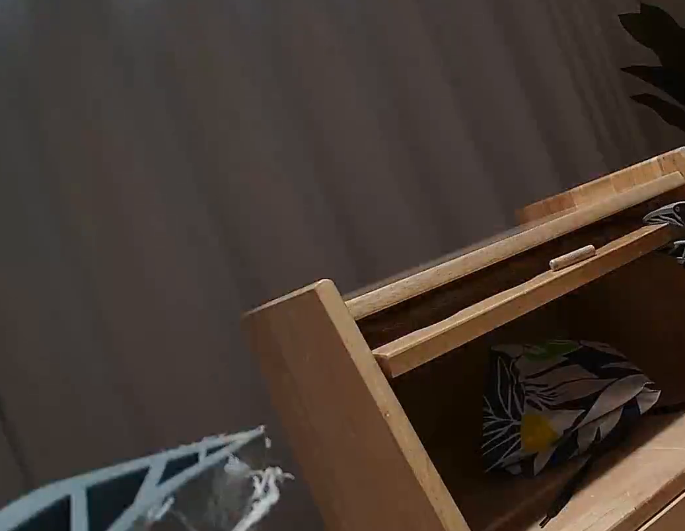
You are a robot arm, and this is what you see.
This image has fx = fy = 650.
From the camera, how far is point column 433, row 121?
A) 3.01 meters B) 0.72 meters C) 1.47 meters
C
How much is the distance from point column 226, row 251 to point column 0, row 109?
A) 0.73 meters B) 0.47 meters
B
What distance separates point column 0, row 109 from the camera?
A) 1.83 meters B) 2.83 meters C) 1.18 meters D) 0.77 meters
C
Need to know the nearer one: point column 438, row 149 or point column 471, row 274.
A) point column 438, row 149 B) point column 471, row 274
B
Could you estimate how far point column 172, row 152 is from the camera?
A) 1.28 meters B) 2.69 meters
A
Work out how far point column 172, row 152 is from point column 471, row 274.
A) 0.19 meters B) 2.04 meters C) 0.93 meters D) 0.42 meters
C
